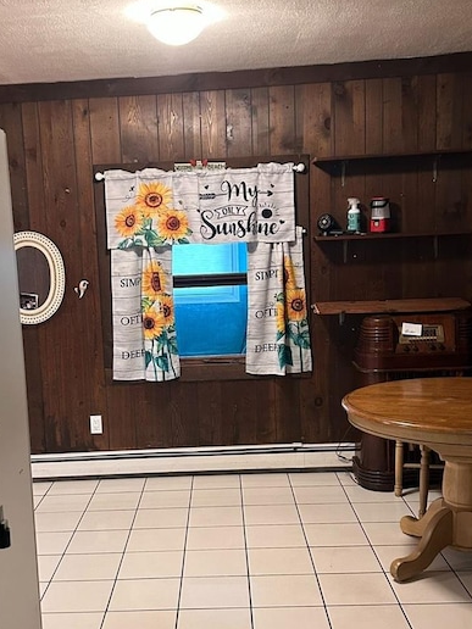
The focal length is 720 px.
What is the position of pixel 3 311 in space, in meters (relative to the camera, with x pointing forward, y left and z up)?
(1.64, 0.54, 0.01)

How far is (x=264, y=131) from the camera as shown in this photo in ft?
14.6

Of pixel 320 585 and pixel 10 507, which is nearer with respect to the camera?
pixel 10 507

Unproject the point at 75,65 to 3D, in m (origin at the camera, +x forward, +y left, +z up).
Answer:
(3.96, 0.89, 1.37)

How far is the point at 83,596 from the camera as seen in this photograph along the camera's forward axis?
9.66 ft

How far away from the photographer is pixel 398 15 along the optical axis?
3445 mm

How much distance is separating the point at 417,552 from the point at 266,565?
66 cm

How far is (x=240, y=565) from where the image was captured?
10.5 ft

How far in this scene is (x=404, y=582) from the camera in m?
3.01

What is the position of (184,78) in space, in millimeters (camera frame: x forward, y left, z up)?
(4397, 314, 1421)

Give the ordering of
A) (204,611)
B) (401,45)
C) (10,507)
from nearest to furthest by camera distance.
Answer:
(10,507)
(204,611)
(401,45)

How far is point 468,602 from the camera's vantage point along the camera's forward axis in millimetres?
2837

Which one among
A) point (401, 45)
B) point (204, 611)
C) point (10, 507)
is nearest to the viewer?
point (10, 507)

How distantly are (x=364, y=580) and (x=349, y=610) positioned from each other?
26 cm

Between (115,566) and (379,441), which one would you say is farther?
(379,441)

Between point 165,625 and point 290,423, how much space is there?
2.06 metres

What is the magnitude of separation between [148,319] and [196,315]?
0.34 metres

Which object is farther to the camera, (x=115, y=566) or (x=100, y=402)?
(x=100, y=402)

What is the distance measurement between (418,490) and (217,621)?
1658 millimetres

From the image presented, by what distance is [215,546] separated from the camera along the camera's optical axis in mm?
3414

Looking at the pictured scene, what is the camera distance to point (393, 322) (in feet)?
13.6

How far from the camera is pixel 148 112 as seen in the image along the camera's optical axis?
14.5 ft

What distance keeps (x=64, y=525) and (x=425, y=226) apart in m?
2.76
